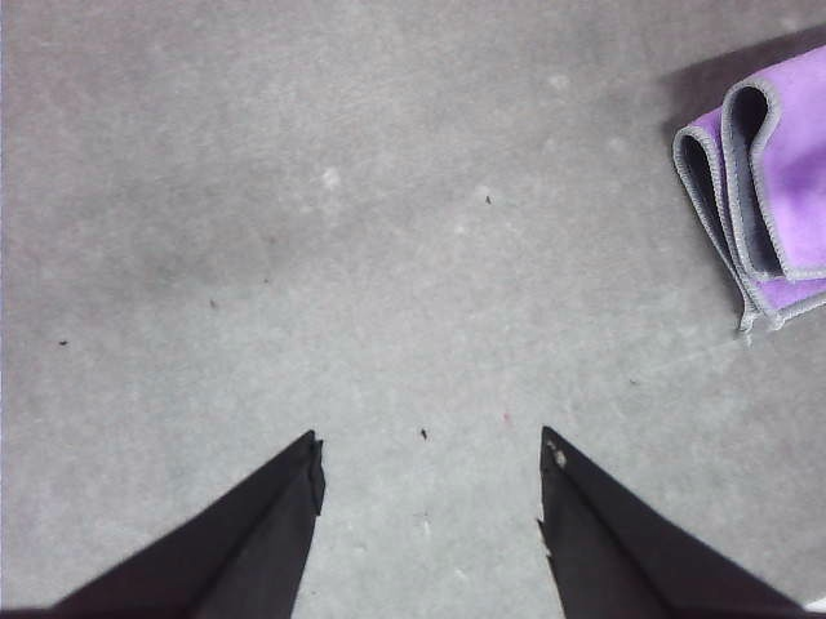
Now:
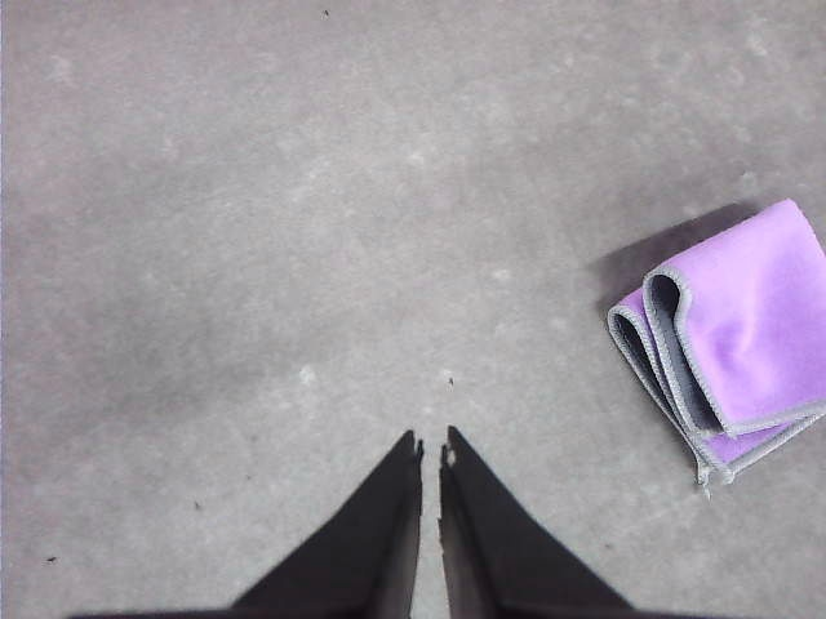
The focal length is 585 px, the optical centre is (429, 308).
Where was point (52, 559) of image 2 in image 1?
[63, 342]
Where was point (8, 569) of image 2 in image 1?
[18, 350]
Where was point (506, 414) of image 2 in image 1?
[544, 240]
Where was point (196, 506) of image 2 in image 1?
[212, 304]
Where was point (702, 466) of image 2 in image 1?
[749, 311]
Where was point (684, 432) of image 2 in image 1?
[737, 274]
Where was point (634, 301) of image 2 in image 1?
[708, 122]
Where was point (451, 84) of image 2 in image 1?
out of view
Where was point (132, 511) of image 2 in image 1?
[145, 302]
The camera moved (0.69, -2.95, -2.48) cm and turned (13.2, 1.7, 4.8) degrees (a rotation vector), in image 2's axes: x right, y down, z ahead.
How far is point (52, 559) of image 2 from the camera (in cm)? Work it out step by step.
Match in image 1: (63, 342)
Lens distortion: small
Corrected for the turn = (63, 342) rotated by (-13.2, -1.7, -4.8) degrees = (30, 518)
Disparity in y = 518 − 559 = -41 px
Pixels from centre = 518 − 308 = 210 px
Depth = (focal length × move down − pixels from centre × move ahead) ÷ disparity = (585 × (-2.95) − 210 × (-2.48)) ÷ (-41) = (-1725.75 − (-520.8)) ÷ (-41) = -1204.95 ÷ (-41) = 29.4 cm
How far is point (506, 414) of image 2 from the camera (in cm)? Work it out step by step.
Match in image 1: (544, 240)
Lens distortion: small
Corrected for the turn = (544, 240) rotated by (-13.2, -1.7, -4.8) degrees = (525, 367)
Disparity in y = 367 − 414 = -47 px
Pixels from centre = 367 − 308 = 59 px
Depth = (focal length × move down − pixels from centre × move ahead) ÷ disparity = (585 × (-2.95) − 59 × (-2.48)) ÷ (-47) = (-1725.75 − (-146.32)) ÷ (-47) = -1579.43 ÷ (-47) = 33.6 cm
